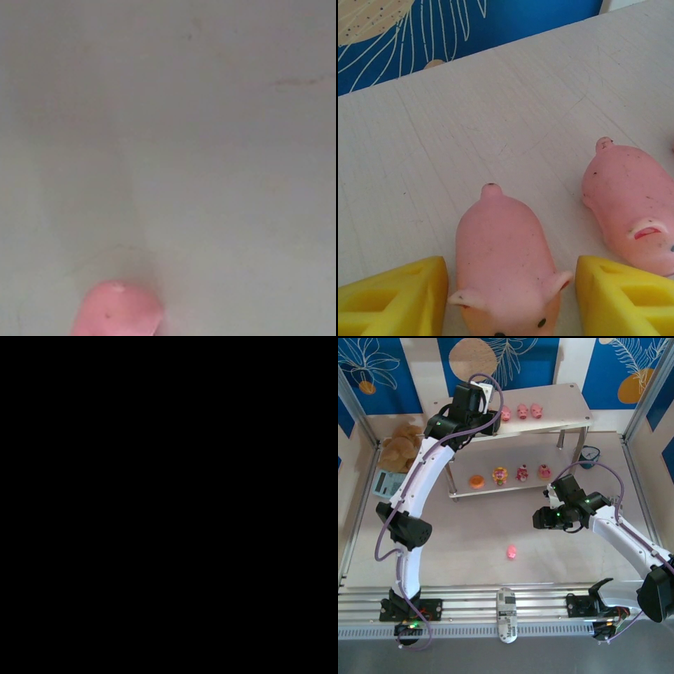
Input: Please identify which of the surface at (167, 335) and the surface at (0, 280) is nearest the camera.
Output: The surface at (167, 335).
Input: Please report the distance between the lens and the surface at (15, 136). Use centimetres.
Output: Approx. 28.0 centimetres.
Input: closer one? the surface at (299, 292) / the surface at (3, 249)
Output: The surface at (299, 292).
